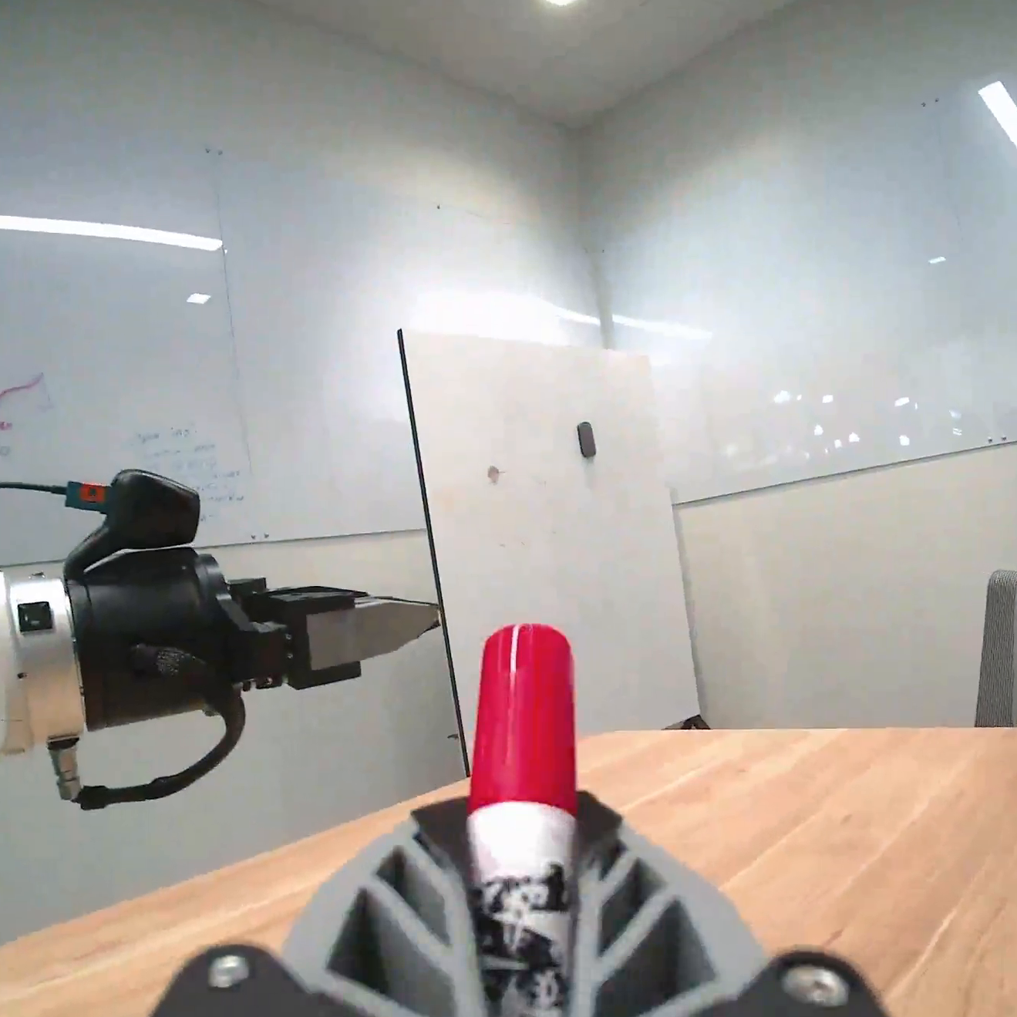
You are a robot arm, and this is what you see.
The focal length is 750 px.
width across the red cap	18 millimetres.
